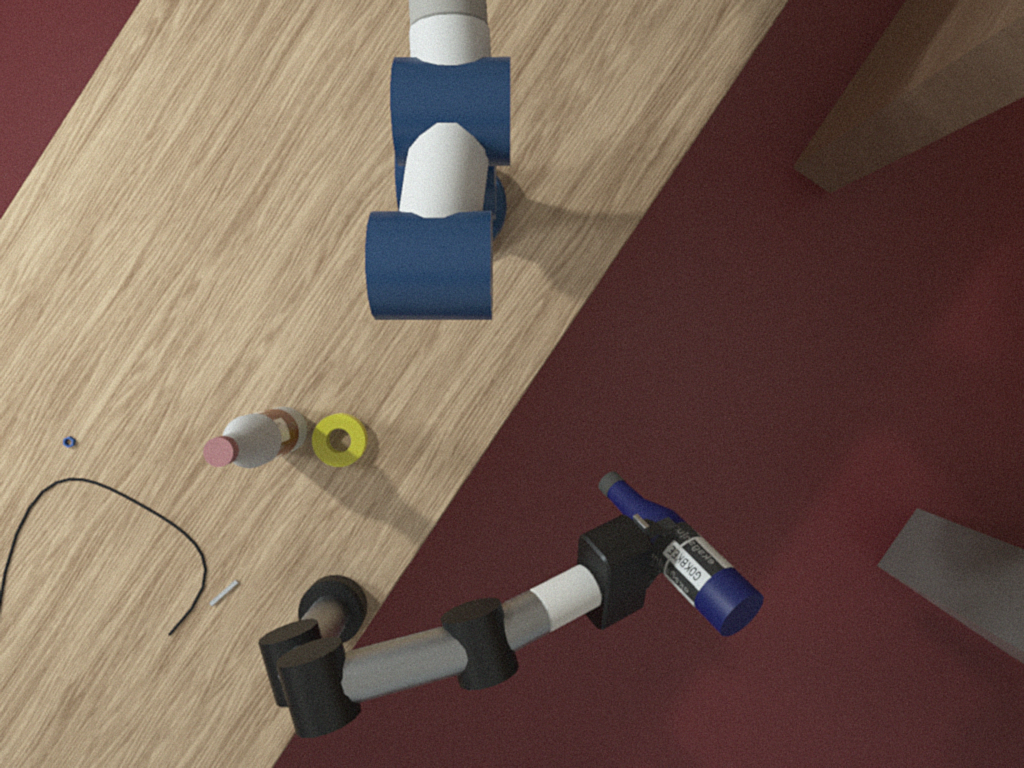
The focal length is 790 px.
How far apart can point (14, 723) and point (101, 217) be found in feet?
2.21

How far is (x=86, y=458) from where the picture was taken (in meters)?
1.03

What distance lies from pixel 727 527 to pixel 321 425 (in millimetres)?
1003

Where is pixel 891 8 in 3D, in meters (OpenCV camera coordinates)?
(0.783, -0.775, 1.640)

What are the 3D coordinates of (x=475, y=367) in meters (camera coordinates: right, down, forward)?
(-0.047, -0.021, 1.024)

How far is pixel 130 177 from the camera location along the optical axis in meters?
1.01

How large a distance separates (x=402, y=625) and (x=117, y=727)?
0.71 metres

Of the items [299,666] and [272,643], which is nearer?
[299,666]

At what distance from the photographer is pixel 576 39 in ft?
3.31

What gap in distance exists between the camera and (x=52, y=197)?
1016 millimetres

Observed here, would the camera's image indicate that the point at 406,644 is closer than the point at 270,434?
Yes

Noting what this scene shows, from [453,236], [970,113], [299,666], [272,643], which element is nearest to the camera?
[453,236]

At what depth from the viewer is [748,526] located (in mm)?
1683

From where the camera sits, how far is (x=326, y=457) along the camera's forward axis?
101.0 centimetres

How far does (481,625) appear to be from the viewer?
773mm

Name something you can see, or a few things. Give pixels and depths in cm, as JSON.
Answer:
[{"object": "bottle", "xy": [257, 438], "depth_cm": 86.2}]

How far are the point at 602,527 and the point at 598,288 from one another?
0.90 metres

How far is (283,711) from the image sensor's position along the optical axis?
1043mm
